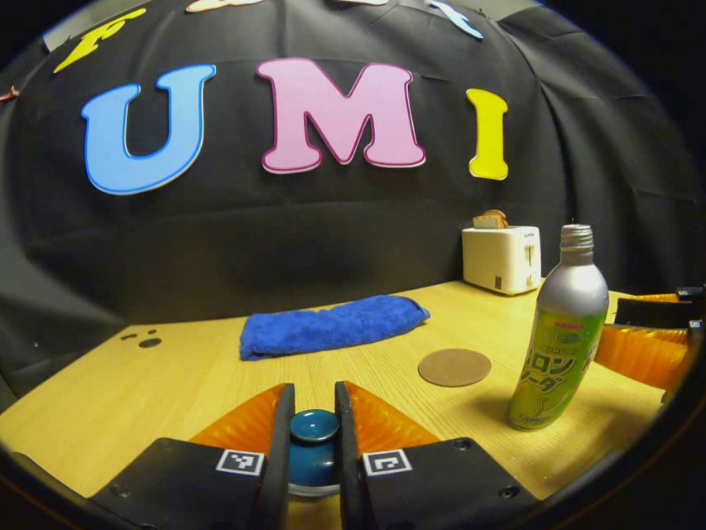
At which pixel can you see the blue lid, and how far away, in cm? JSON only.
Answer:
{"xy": [314, 437], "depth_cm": 9.4}

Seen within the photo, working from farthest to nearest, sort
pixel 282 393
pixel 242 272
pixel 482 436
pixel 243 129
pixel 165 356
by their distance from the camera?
pixel 242 272 > pixel 243 129 > pixel 165 356 > pixel 482 436 > pixel 282 393

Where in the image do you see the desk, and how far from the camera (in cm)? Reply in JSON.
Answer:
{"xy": [184, 376], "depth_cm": 31.1}

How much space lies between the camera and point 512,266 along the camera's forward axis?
521mm

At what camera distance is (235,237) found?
51.0cm

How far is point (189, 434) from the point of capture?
18.4 centimetres

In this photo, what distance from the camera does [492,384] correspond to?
254 millimetres

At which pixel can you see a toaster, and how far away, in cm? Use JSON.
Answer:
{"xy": [501, 257], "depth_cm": 54.5}

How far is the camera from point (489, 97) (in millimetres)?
558

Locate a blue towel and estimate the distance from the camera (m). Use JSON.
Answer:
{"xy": [333, 325], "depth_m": 0.458}

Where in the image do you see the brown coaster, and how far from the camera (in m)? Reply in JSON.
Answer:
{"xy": [454, 367], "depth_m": 0.309}

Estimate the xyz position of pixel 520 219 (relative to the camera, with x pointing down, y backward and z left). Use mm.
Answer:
(-158, -690, -519)

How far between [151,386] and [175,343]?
7.41 inches

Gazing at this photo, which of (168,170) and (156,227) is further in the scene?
(156,227)

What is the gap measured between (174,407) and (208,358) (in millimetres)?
154

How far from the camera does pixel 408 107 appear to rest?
1.702ft

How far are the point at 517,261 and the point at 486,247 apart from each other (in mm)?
101

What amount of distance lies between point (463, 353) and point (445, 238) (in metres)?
0.405

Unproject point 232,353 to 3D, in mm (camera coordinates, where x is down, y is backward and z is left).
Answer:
(178, -407, 208)

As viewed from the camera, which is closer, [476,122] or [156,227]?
[156,227]

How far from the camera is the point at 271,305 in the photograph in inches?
23.13

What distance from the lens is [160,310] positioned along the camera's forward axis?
0.509 m
